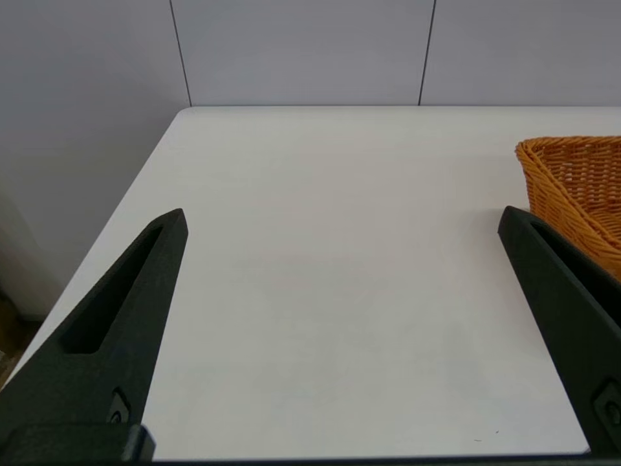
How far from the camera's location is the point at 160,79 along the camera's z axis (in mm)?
698

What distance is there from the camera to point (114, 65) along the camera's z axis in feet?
2.256

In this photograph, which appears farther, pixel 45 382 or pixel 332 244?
pixel 332 244

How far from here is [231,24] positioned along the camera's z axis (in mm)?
642

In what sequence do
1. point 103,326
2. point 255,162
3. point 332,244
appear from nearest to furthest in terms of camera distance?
point 103,326 → point 332,244 → point 255,162

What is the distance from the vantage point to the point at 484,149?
1.961 feet

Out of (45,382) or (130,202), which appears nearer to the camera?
(45,382)

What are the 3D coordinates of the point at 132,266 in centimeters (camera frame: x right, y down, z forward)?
(-4.1, 0.8, 9.6)

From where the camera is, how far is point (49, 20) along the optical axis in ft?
2.126

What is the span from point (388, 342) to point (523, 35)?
0.566 meters

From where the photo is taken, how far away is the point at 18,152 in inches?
31.61

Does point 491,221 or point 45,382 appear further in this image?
point 491,221

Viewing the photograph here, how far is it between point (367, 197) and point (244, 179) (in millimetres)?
157

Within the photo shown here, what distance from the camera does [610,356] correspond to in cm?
7.6

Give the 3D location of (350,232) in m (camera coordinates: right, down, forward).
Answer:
(0.043, -0.001, 0.452)

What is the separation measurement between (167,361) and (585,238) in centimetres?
34.0

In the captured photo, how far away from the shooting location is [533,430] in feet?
0.929

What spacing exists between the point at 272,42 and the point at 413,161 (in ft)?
0.973

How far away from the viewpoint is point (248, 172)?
545mm

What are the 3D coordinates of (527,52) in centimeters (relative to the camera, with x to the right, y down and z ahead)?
(34.7, -28.9, 65.8)

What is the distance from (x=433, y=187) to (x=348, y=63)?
280 mm

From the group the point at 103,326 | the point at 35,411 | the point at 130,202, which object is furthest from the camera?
the point at 130,202

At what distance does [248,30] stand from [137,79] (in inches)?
8.20
